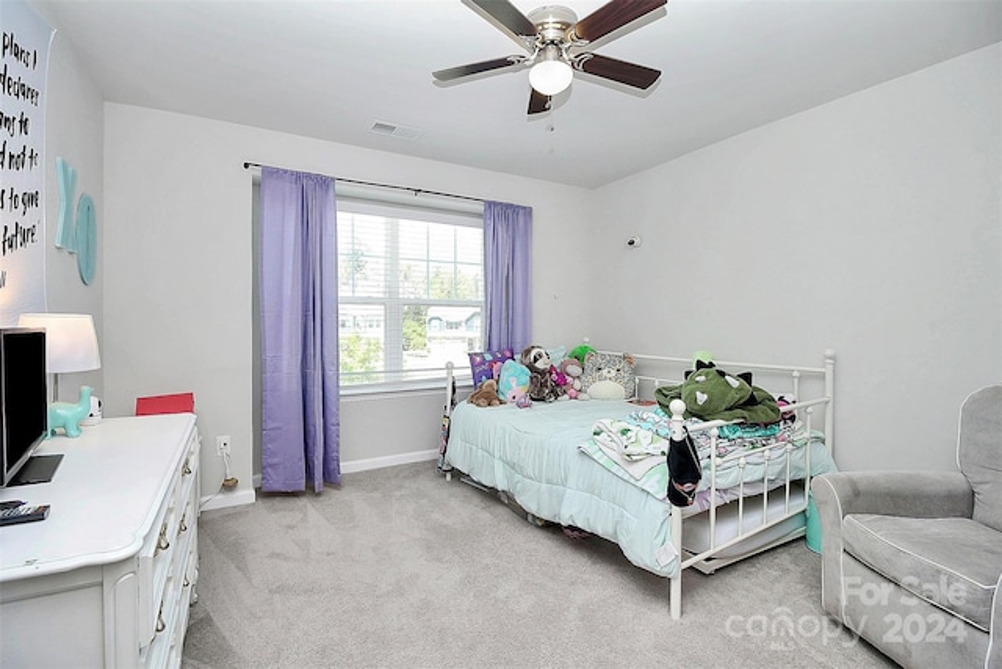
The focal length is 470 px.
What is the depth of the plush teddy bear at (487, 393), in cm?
335.4
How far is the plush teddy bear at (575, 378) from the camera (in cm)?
372.7
